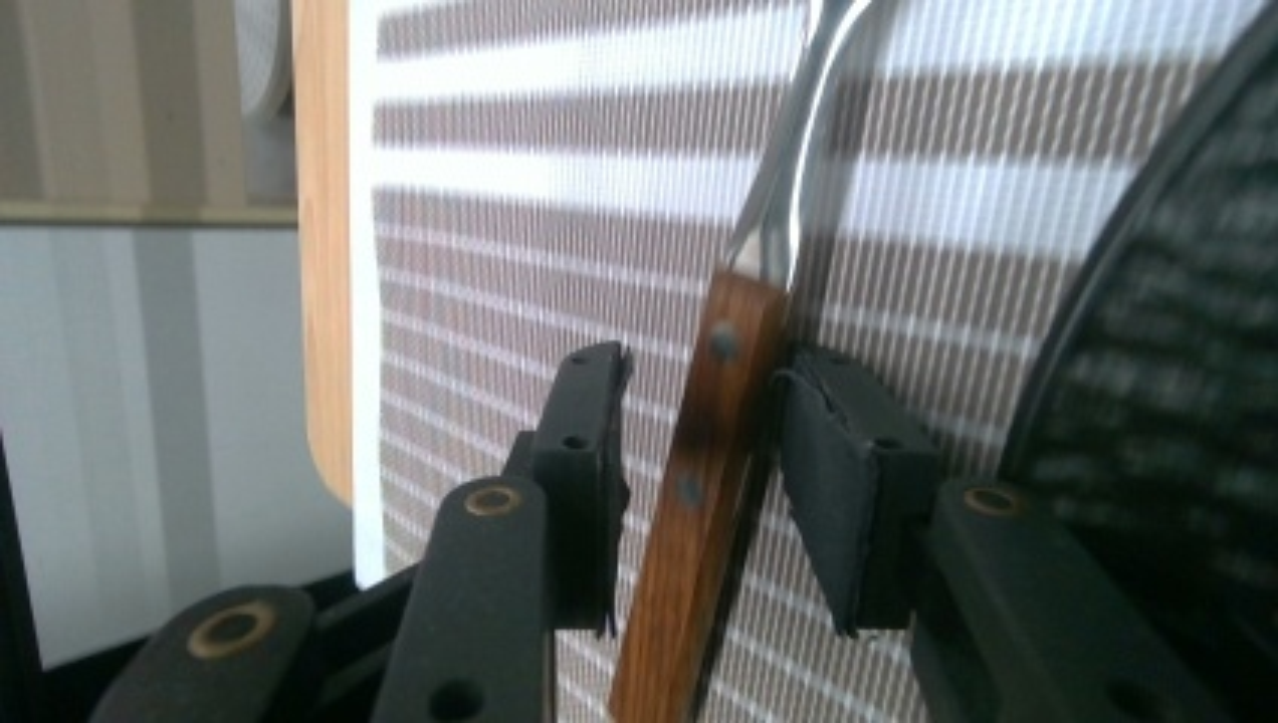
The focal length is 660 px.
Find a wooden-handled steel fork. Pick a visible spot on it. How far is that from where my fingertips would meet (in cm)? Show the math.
Where the fingertips would meet: pixel (695, 405), depth ≈ 11.4 cm
Wooden-handled steel fork: pixel (709, 486), depth ≈ 9.7 cm
Ahead = object depth - fingertip depth = 9.7 - 11.4 = -1.7 cm
Right of the fingertips ≈ 0.1 cm
Down from the fingertips ≈ 1.1 cm
Straight-line distance = sqrt(ahead^2 + right^2 + down^2) = sqrt((-1.7)^2 + 0.1^2 + 1.1^2) = 2.0 cm
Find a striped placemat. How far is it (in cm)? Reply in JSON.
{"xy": [498, 227], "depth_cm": 15.5}
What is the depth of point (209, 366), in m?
1.063
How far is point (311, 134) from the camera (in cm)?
26.1
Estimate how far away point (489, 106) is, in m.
0.151
